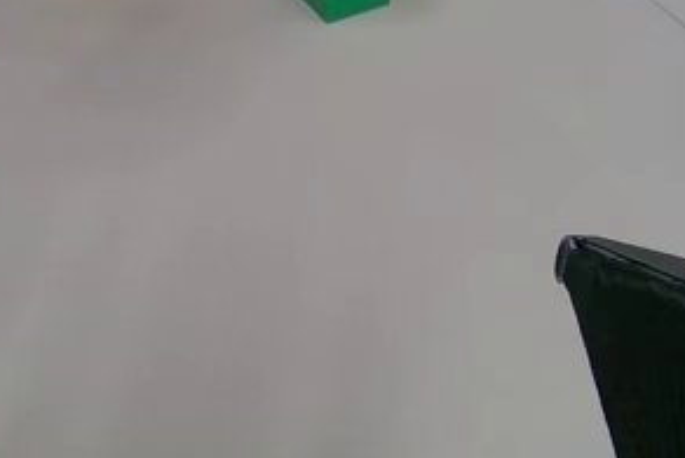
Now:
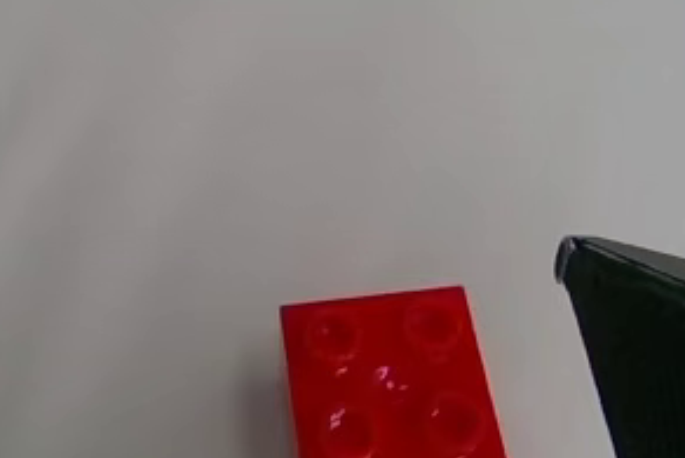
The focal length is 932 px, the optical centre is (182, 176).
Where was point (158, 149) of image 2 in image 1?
out of view
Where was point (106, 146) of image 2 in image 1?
out of view
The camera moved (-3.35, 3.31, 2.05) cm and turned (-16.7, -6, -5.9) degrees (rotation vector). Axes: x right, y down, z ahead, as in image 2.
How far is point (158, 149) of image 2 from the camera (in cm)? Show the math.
Same point in image 1: out of view, so can't triangulate
Estimated depth ≈ 22.1 cm
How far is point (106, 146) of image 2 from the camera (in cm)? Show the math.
Same point in image 1: out of view, so can't triangulate
Estimated depth ≈ 22.3 cm
